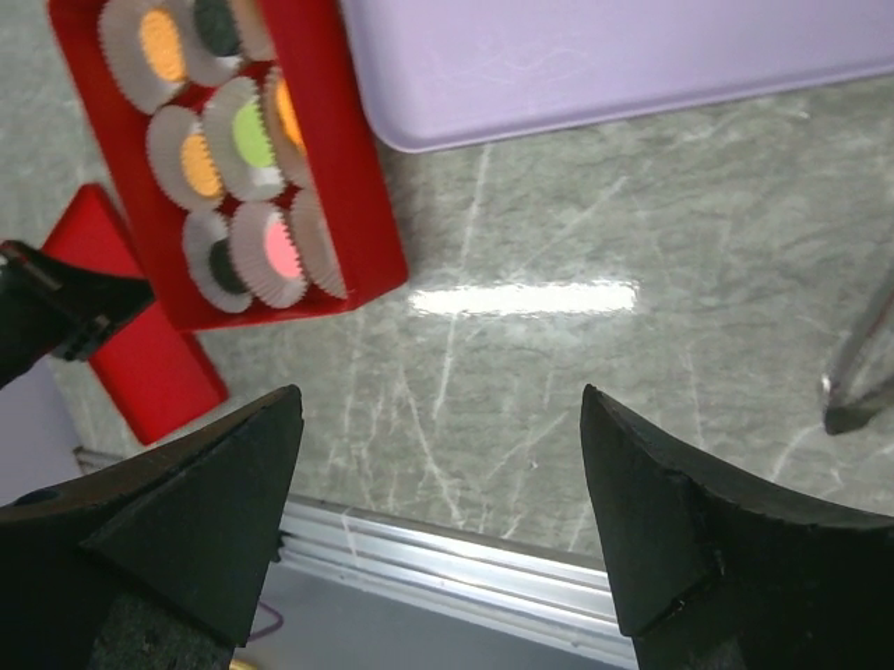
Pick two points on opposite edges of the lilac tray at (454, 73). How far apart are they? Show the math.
Physical size ~ 25.9 cm
Opposite edges: (358, 76), (863, 76)
Size in pixels = 863 - 358 = 505 px
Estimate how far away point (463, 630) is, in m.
0.49
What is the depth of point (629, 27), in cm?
26.8
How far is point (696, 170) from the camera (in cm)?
27.9
